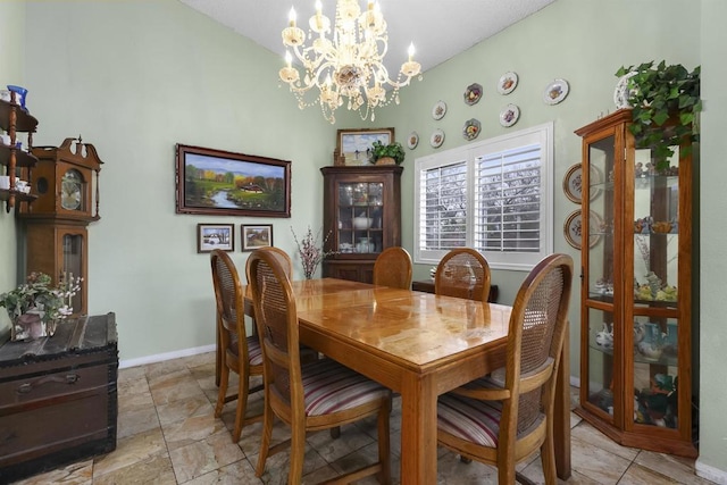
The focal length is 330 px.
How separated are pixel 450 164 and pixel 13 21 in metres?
3.59

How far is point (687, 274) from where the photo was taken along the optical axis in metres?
1.78

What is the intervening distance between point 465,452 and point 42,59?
384 centimetres

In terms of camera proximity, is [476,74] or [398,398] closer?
[398,398]

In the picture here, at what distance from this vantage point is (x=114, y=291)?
2893 mm

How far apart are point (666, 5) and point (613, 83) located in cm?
48

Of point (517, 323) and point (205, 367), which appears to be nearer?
point (517, 323)

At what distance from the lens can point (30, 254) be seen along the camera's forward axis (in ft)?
7.80

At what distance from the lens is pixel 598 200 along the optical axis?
7.09ft

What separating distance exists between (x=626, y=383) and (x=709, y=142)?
4.30ft

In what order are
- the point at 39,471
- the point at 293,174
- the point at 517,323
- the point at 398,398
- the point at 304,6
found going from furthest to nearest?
the point at 293,174 → the point at 304,6 → the point at 398,398 → the point at 39,471 → the point at 517,323

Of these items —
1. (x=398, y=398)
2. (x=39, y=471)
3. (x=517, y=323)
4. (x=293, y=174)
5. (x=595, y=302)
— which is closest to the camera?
(x=517, y=323)

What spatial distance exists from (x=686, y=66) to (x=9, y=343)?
416 cm

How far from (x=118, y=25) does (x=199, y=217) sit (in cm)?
175

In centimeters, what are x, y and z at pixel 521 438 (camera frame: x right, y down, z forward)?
(55, 68, 116)

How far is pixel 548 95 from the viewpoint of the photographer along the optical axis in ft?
9.06

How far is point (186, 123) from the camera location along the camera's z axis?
10.6 feet

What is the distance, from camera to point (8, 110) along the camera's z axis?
175 cm

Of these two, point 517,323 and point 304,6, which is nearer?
point 517,323

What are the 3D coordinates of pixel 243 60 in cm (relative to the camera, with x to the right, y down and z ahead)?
(-128, -194, 358)

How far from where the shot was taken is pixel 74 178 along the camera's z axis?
251 centimetres

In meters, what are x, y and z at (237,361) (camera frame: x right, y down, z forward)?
(-0.73, 0.70, 1.96)

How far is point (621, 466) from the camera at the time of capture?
1673 mm
